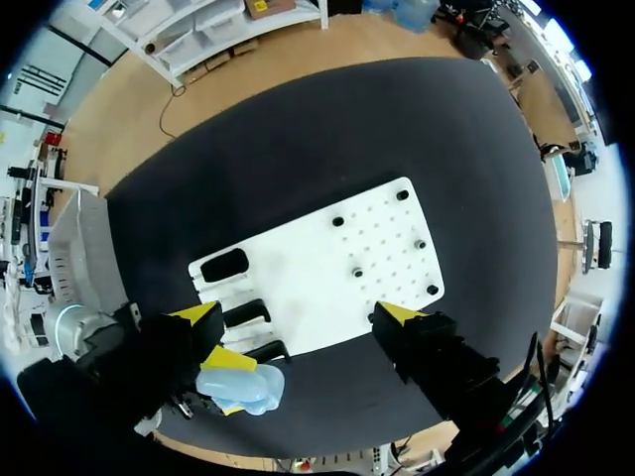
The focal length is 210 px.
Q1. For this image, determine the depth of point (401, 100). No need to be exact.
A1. 0.22 m, roughly.

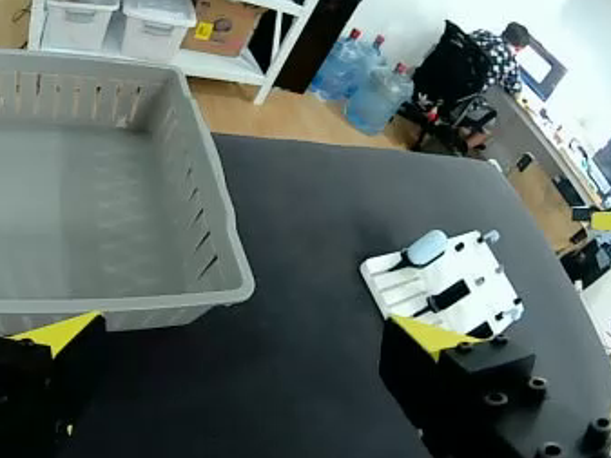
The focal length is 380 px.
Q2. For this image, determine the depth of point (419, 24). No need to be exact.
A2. 2.33 m, roughly.

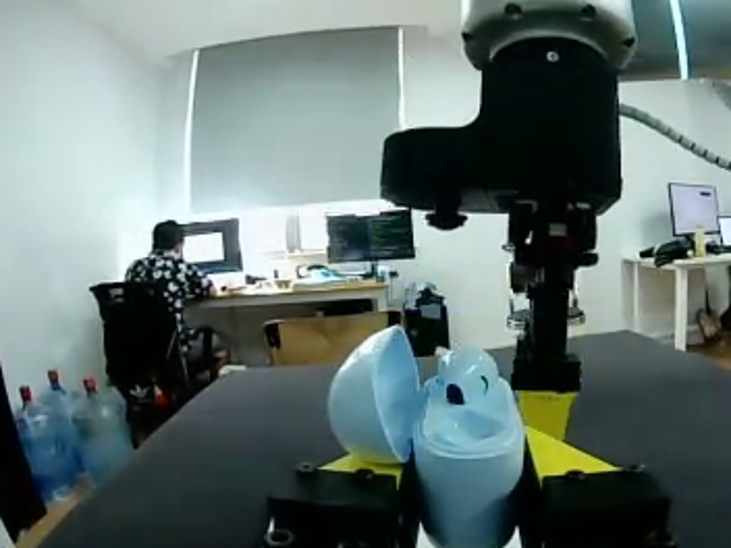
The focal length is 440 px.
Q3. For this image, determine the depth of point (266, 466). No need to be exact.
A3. 0.35 m, roughly.

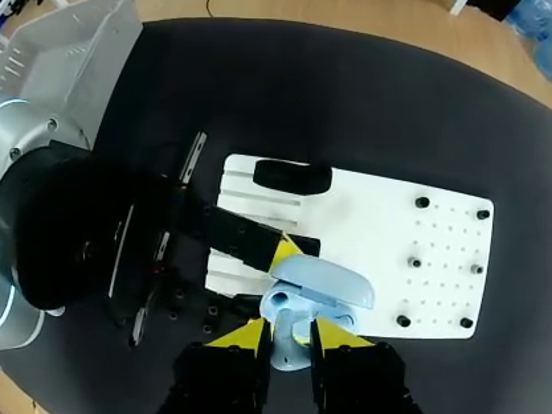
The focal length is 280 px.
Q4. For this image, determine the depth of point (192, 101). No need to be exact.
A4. 0.29 m, roughly.

